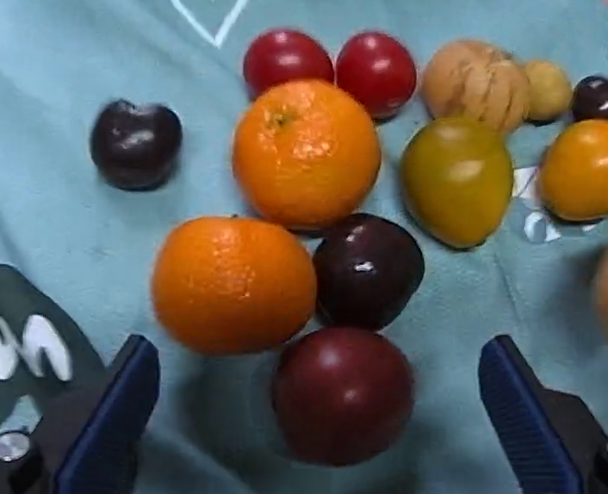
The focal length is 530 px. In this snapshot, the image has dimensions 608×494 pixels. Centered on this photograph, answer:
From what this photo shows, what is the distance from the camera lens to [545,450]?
0.08 meters

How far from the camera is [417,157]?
16.1 cm

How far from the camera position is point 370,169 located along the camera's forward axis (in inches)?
6.19

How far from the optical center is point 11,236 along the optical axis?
0.16 meters

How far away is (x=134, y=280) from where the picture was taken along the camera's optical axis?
0.531ft

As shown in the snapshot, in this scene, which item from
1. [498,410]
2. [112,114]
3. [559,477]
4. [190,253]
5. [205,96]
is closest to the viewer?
[559,477]

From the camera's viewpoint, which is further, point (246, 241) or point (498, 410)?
point (246, 241)

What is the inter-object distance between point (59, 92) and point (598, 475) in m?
0.20

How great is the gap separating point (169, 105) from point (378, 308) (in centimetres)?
10.5

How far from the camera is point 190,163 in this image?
17.9cm

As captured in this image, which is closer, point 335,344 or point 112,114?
point 335,344

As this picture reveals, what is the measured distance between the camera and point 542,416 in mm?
85

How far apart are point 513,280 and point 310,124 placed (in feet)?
0.30

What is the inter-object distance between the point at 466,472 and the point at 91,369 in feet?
0.38

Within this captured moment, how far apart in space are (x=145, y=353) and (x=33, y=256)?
0.08 m

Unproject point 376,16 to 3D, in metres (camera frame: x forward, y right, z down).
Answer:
(0.209, 0.031, -0.098)

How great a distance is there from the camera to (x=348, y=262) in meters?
0.15

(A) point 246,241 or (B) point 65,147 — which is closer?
(A) point 246,241

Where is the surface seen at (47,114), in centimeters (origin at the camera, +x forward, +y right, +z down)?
(17.8, -9.7, -4.8)

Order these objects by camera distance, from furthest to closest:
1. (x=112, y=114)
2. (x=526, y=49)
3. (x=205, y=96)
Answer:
(x=526, y=49) → (x=205, y=96) → (x=112, y=114)

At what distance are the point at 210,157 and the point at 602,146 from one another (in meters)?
0.14

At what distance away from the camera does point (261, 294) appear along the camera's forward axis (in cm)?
13.0

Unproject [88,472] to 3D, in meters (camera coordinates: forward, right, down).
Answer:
(0.077, -0.036, 0.038)
